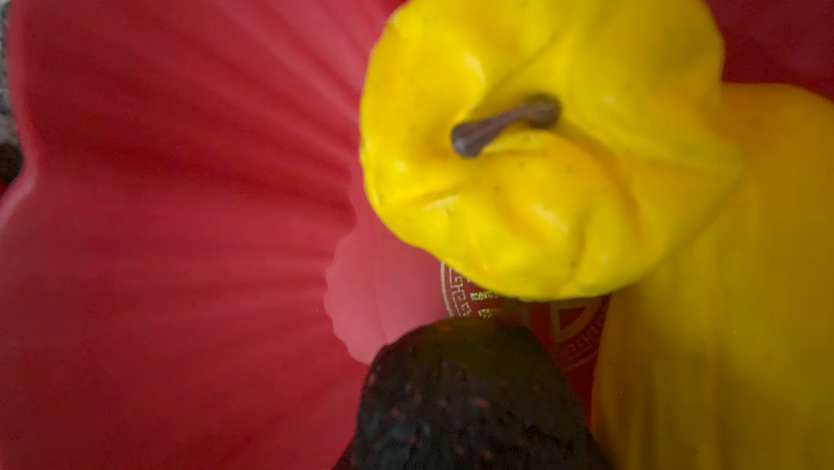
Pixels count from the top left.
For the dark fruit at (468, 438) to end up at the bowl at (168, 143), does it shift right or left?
left

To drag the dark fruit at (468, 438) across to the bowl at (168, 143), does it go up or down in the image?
up

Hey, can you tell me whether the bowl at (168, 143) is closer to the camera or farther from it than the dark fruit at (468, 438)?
farther

